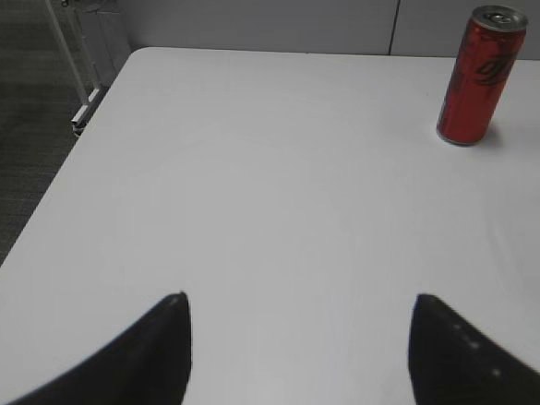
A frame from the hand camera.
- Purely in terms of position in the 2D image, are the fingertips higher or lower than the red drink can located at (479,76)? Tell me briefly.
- The fingertips are lower in the 2D image.
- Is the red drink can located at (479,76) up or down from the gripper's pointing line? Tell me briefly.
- Go up.
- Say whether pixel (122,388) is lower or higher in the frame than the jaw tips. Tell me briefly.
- In the frame, pixel (122,388) appears lower than the jaw tips.
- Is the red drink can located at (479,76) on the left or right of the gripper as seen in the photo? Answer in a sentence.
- Horizontally, the red drink can located at (479,76) is offset from the gripper to the right.
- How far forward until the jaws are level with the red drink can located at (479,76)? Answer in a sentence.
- The forward offset of the red drink can located at (479,76) from the gripper's fingertips along the gripper's pointing direction is 38.9 centimeters.
